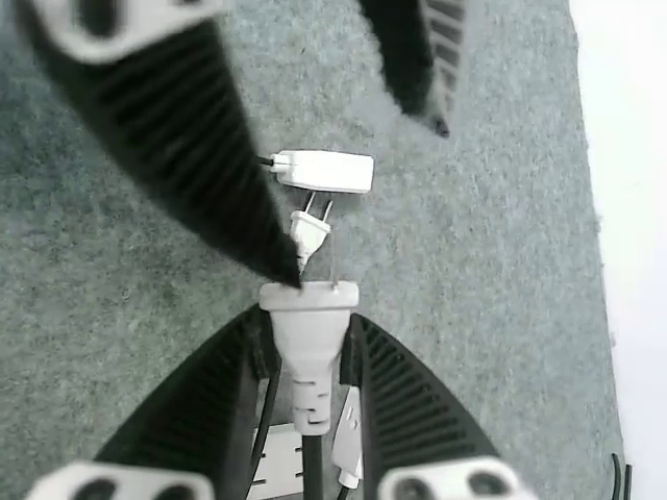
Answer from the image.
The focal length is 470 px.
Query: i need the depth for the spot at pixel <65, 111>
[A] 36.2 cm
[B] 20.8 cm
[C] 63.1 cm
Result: B
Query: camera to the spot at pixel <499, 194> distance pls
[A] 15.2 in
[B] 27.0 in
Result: A
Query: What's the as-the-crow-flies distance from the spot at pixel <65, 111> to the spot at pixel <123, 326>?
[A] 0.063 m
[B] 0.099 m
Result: B
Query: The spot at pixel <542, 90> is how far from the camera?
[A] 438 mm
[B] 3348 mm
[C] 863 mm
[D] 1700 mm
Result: A
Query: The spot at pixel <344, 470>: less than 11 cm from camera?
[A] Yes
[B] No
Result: B
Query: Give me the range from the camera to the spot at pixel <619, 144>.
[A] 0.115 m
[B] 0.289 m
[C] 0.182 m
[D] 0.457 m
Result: D
